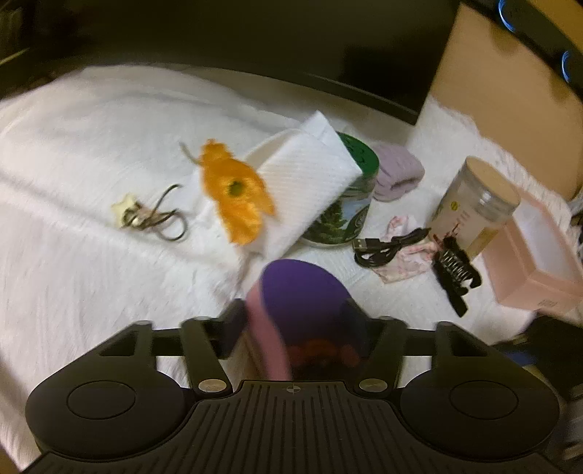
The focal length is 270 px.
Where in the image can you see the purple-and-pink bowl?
[302, 292]

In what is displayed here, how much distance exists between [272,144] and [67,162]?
222mm

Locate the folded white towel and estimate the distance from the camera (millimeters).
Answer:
[310,182], 172 millimeters

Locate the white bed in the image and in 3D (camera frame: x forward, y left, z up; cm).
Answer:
(91, 182), at (19.9, 18.9, 5.3)

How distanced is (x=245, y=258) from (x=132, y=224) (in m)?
0.097

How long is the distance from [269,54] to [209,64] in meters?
0.081

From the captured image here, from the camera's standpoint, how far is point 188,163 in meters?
0.218

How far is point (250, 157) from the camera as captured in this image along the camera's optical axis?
172mm

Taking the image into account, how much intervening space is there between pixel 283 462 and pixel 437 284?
244mm

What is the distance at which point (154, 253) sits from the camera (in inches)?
7.30

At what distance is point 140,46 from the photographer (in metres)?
0.266

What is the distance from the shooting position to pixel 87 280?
15.8cm

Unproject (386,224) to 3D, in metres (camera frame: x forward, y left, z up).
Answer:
(0.279, -0.096, 0.016)

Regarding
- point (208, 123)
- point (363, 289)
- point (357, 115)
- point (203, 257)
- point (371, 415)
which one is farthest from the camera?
point (357, 115)

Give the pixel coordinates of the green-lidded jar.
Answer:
[359, 157]

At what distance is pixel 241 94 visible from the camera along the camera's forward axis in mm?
327

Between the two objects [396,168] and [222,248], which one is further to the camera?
[396,168]

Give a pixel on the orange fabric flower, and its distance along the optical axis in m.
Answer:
(235,190), 0.155 m

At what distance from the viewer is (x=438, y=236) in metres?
0.258

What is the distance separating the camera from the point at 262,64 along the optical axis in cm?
27.8

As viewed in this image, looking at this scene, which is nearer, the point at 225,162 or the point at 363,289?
the point at 225,162

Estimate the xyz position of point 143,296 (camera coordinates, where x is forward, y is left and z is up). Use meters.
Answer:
(0.165, 0.104, -0.039)
